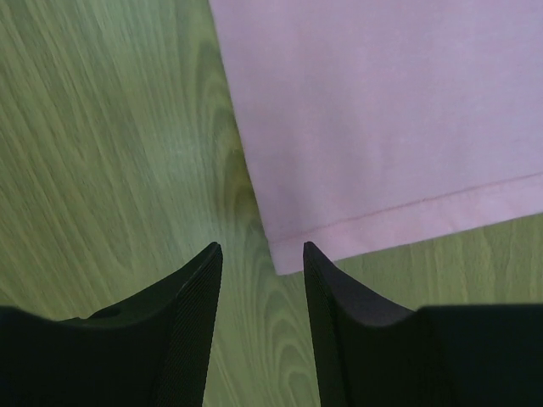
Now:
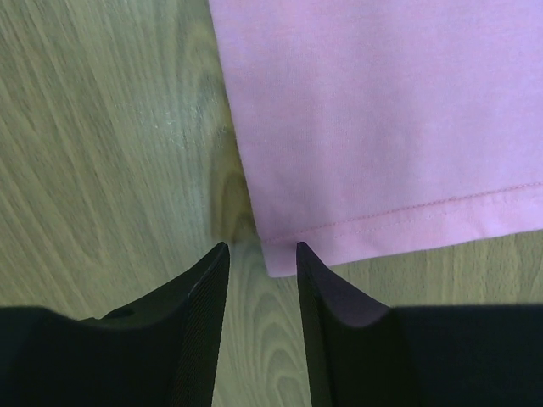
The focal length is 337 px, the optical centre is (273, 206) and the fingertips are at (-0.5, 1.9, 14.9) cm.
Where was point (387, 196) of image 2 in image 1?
[370, 200]
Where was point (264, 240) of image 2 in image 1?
[271, 242]
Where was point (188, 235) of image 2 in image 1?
[207, 241]
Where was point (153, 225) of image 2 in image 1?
[177, 234]
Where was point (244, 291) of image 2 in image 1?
[256, 290]
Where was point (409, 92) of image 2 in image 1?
[380, 115]
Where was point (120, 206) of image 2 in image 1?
[150, 219]
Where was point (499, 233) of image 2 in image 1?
[469, 227]
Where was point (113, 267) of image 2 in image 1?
[142, 274]
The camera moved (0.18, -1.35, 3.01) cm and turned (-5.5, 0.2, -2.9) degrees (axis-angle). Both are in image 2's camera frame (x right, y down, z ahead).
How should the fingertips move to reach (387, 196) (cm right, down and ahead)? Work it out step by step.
Same point in image 1: (370, 200)
Lens distortion: small
Without the rotation = (370, 200) rotated by (5.5, -0.2, 2.9) degrees = (370, 172)
Shift in y = 172 - 196 = -24 px
Pixels from centre = 172 - 206 = -34 px
Depth = (focal length * move down - pixels from centre * move ahead) / shift = (337 * (-1.35) - (-34) * 3.01) / (-24) = (-454.95 - (-102.34)) / (-24) = -352.61 / (-24) = 14.7 cm
Right of the camera = (x - centre x) * depth / focal length = (387 - 273) * 14.7 / 337 = 5.0 cm
Down from the camera = (y - centre y) * depth / focal length = (196 - 206) * 14.7 / 337 = -0.4 cm
Offset = (right, down, depth) - fingertips = (5.0, -0.4, 14.7) - (-0.5, 1.9, 14.9) = (5.5, -2.3, -0.2) cm
Between the fingers? no
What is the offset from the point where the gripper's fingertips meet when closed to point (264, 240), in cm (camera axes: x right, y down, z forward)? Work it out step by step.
Same point in image 1: (271, 242)
Lens distortion: small
Without the rotation = (271, 242) rotated by (5.5, -0.2, 2.9) degrees = (269, 209)
Shift in y = 209 - 240 = -31 px
Pixels from centre = 209 - 206 = 3 px
Depth = (focal length * move down - pixels from centre * move ahead) / shift = (337 * (-1.35) - 3 * 3.01) / (-31) = (-454.95 - 9.03) / (-31) = -463.98 / (-31) = 15.0 cm
Right of the camera = (x - centre x) * depth / focal length = (264 - 273) * 15.0 / 337 = -0.4 cm
Down from the camera = (y - centre y) * depth / focal length = (240 - 206) * 15.0 / 337 = 1.5 cm
Offset = (right, down, depth) - fingertips = (-0.4, 1.5, 15.0) - (-0.5, 1.9, 14.9) = (0.1, -0.4, 0.1) cm
Between the fingers? yes
